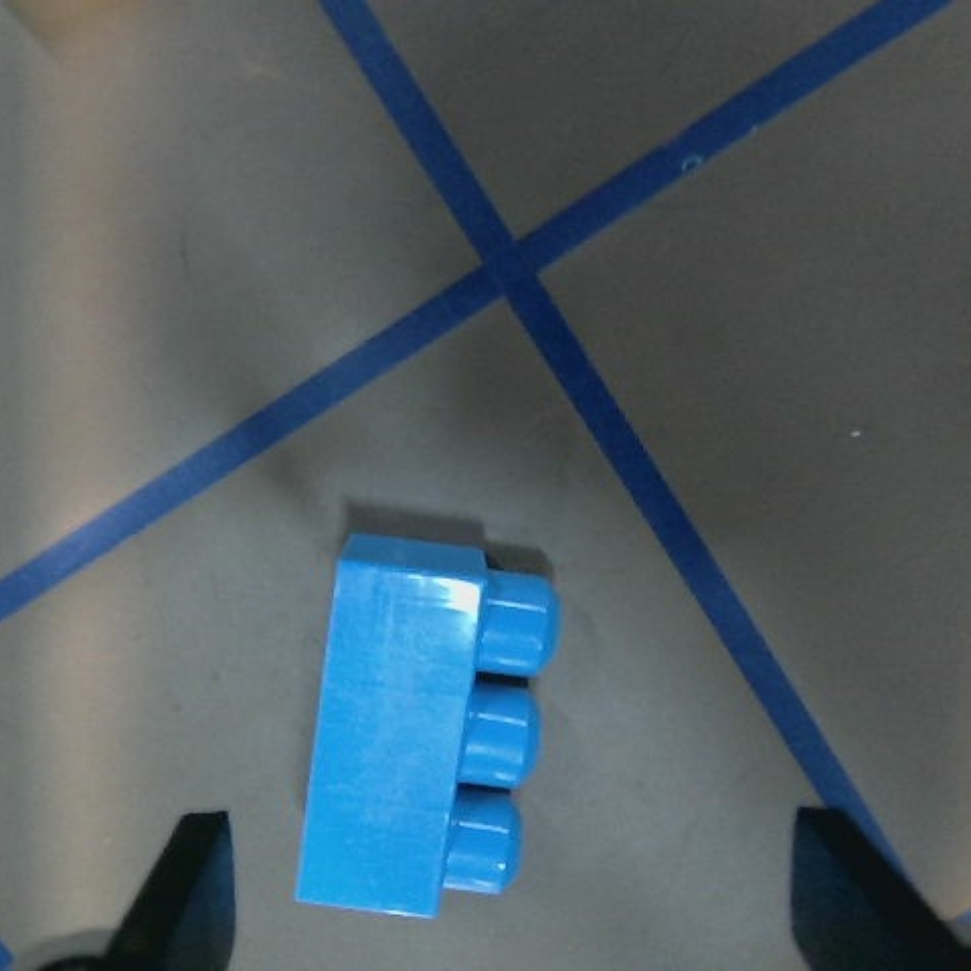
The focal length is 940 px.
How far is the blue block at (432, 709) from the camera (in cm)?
24.6
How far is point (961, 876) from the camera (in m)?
0.27
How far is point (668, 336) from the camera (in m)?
0.24
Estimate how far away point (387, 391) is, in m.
0.25
